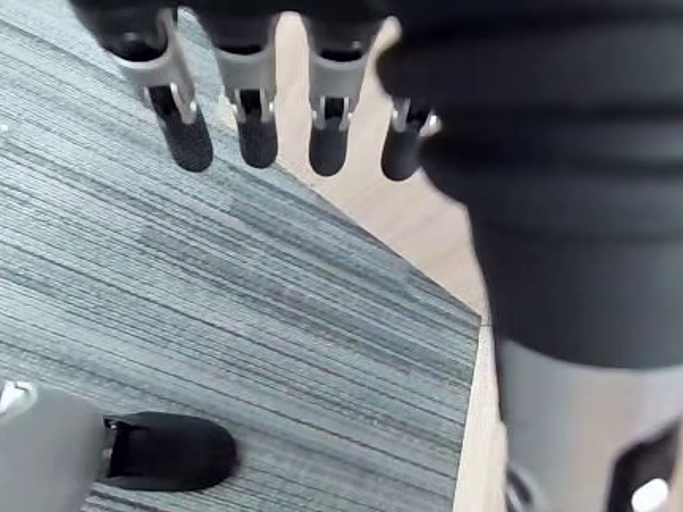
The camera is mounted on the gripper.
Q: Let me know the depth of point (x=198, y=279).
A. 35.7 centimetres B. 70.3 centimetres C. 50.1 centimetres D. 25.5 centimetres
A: C
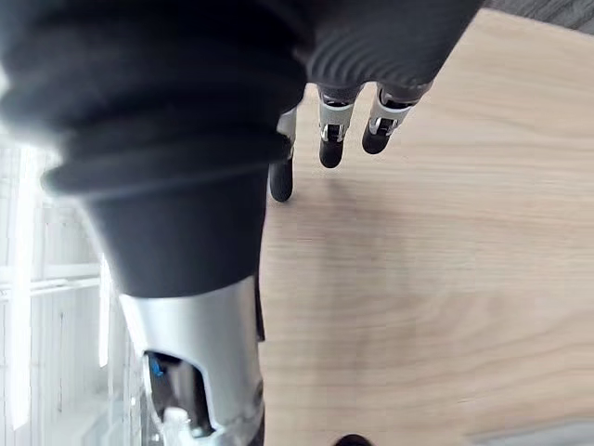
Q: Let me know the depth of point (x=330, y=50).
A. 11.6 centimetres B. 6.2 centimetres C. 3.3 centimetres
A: B
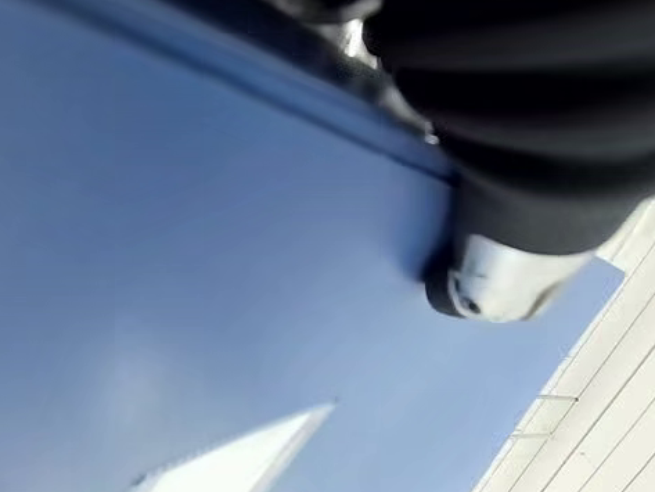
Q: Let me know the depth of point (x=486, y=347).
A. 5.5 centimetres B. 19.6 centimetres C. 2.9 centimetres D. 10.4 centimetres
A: D
